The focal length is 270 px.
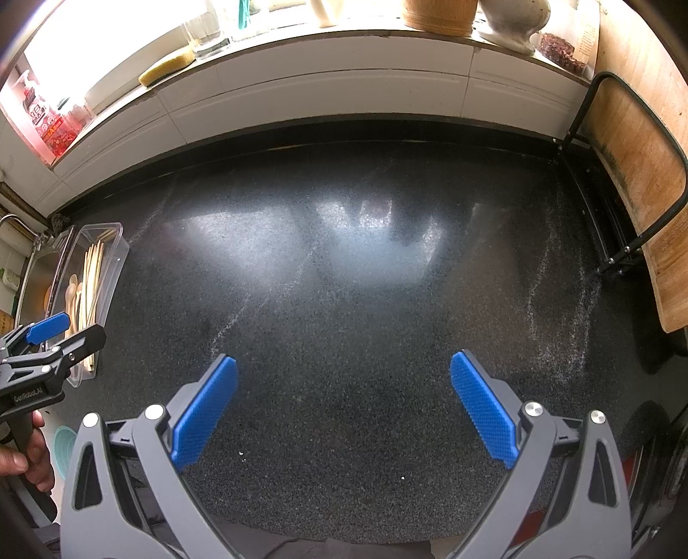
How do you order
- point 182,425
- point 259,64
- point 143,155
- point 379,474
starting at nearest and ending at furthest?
1. point 182,425
2. point 379,474
3. point 259,64
4. point 143,155

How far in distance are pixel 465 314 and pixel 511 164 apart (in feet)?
0.854

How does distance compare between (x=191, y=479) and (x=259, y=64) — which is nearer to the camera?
(x=191, y=479)

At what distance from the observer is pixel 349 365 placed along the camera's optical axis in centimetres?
24.1

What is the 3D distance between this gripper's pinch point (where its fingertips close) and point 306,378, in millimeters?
130

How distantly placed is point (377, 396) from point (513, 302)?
0.578 feet

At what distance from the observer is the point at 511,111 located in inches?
10.71

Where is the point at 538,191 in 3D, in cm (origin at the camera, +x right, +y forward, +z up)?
(28.5, 29.8, 13.3)

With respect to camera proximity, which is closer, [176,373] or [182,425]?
[182,425]

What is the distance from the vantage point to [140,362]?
256mm

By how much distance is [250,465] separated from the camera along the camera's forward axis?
0.209 metres

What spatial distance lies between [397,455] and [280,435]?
114 millimetres

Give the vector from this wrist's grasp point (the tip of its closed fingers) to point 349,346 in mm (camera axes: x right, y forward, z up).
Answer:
(3, 119, -25)

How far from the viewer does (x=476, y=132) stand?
0.312 m

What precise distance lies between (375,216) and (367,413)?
21.2 centimetres

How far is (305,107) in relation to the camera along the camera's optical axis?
1.016ft

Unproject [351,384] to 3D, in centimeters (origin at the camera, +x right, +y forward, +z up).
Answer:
(0.5, 23.4, -9.6)

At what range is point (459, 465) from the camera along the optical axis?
193mm

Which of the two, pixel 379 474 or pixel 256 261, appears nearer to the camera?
pixel 379 474

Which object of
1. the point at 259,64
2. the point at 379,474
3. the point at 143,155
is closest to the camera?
the point at 379,474

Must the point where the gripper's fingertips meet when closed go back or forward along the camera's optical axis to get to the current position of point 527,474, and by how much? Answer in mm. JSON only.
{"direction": "back", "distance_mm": 89}

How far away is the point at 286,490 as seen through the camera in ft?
0.646

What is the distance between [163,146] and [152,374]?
376 mm

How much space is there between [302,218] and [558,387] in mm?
363

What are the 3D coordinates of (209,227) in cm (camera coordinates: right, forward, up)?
(-18.5, 31.8, 7.4)

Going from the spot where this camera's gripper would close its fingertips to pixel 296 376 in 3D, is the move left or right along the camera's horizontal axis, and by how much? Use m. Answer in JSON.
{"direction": "left", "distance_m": 0.049}

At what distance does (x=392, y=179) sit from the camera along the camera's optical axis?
0.318 meters
